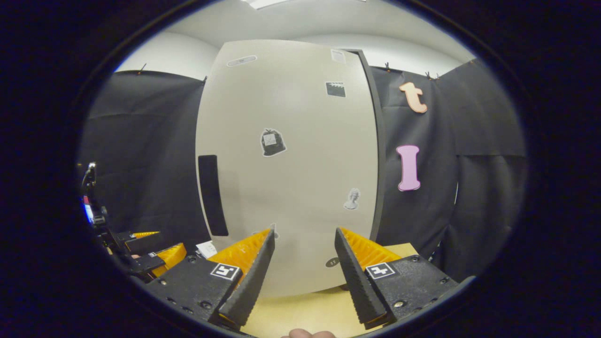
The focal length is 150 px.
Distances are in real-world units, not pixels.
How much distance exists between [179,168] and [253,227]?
971 millimetres

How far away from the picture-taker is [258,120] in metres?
0.24

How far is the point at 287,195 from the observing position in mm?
267

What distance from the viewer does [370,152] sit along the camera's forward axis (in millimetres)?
299

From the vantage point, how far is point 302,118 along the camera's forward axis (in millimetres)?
261

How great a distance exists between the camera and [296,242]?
28.3cm

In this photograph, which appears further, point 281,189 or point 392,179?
point 392,179

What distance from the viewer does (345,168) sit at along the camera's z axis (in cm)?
28.9

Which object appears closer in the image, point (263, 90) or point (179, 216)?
point (263, 90)

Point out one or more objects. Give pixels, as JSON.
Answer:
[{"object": "white ceiling", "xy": [290, 19]}]

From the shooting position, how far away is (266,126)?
0.808 feet

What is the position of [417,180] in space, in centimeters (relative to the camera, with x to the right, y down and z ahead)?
(72.2, 5.4, 75.1)

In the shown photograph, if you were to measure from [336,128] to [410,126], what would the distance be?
816 mm

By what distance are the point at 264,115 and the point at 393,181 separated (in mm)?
850

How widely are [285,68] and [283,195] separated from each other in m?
0.29

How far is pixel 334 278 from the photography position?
0.32 metres

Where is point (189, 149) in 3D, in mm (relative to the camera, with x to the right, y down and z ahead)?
(-783, -189, 844)

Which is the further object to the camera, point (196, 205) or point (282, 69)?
point (196, 205)
